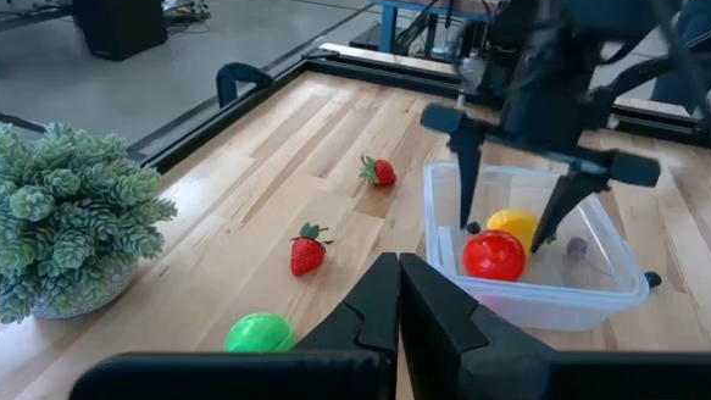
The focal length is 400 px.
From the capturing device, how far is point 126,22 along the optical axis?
10.302ft

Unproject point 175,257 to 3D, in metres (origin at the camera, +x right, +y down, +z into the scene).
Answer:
(-0.172, 0.055, 0.381)

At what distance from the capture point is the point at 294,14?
14.812ft

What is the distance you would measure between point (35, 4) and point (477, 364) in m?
4.69

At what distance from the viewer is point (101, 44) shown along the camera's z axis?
123.76 inches

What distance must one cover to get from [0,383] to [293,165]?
1.113 ft

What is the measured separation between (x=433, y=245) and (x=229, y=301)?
0.597 feet

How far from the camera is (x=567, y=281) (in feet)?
1.24

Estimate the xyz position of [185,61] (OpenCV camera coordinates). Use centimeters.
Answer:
(-135.0, -110.5, 319.6)

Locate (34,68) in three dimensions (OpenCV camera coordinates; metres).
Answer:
(-2.352, -0.962, 2.965)

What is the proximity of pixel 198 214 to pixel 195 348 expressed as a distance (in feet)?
0.54

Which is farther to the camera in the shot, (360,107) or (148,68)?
(148,68)

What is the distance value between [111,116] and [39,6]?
1885 mm

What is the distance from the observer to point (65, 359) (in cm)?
29.7

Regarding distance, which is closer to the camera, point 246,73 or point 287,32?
point 246,73

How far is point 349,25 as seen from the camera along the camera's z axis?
13.329 feet

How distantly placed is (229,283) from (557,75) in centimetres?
32.1

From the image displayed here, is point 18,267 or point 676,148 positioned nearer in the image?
point 18,267

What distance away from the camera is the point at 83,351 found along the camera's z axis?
0.30m

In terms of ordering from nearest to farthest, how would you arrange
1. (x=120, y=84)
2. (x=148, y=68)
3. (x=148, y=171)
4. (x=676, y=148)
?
(x=148, y=171) → (x=676, y=148) → (x=120, y=84) → (x=148, y=68)

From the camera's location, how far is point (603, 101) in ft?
0.96

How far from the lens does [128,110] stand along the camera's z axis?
2.51m

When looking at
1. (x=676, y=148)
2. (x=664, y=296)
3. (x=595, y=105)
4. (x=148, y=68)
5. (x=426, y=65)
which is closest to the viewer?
(x=595, y=105)
